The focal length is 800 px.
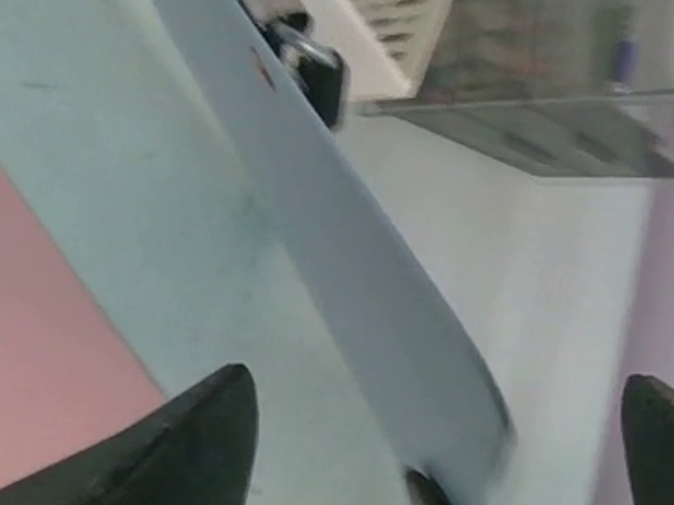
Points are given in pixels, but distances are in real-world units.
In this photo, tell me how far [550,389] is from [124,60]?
1.726ft

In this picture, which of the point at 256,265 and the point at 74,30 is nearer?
the point at 74,30

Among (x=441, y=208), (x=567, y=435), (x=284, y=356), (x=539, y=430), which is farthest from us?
(x=567, y=435)

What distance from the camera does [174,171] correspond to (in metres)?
0.40

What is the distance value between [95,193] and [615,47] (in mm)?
264

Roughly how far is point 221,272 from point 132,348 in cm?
6.3

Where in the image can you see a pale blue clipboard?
(356,263)

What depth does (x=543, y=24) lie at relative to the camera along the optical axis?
0.43m

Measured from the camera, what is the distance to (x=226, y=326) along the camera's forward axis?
425mm

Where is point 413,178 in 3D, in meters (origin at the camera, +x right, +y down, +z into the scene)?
(0.054, -0.051, 0.550)

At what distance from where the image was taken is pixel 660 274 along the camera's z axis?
944 mm

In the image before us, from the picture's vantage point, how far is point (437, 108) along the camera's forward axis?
0.48 metres

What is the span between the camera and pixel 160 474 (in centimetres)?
10.1

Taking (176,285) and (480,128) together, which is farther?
(480,128)

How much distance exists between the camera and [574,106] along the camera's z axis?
429 mm

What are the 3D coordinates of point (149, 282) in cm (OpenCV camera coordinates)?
(-8.7, 1.4, 38.8)

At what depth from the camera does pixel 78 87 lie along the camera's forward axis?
355mm

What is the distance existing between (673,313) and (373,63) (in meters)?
0.69
